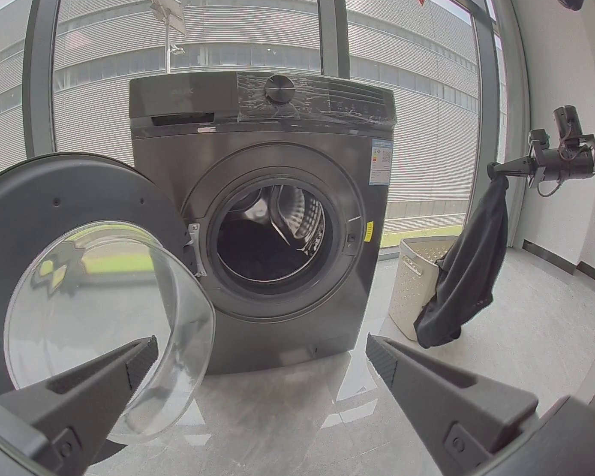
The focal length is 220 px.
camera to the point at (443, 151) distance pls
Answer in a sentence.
The depth of the point at (443, 151) is 1.435 metres.

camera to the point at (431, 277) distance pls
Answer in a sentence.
The depth of the point at (431, 277) is 0.721 metres.

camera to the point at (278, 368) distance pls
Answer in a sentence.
The depth of the point at (278, 368) is 0.699 metres.

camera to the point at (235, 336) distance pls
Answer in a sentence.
The depth of the point at (235, 336) is 0.582 metres.

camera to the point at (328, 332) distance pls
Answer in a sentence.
The depth of the point at (328, 332) is 0.693 metres.

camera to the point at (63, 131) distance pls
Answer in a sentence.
The depth of the point at (63, 131) is 0.647 metres.

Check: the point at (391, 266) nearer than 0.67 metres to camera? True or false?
False

